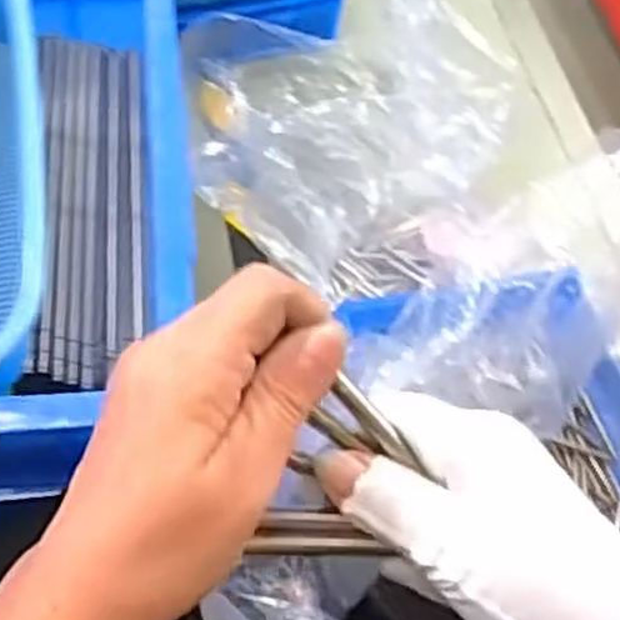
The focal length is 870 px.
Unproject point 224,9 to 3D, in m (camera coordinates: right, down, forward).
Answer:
(-0.106, -0.371, 1.033)

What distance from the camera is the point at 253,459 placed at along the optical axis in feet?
0.89

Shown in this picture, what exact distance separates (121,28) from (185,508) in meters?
0.39

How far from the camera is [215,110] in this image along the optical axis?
1063 millimetres

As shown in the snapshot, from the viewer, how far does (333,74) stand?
3.602 feet

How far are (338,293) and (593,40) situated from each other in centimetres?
53.6

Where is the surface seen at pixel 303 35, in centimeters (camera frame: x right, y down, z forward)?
(-0.9, -34.8, 107.4)

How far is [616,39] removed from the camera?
1.13 m

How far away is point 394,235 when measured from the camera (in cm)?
100.7

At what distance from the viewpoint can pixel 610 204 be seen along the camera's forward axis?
2.480ft

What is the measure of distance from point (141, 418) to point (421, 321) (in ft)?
1.36

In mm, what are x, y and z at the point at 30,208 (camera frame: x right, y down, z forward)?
(-133, -48, 402)

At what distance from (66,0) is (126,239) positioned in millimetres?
164

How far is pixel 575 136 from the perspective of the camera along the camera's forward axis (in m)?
1.12

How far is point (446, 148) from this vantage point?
31.64 inches

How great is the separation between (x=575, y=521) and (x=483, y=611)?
48mm

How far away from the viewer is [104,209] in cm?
49.8

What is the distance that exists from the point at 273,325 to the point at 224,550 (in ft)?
0.23
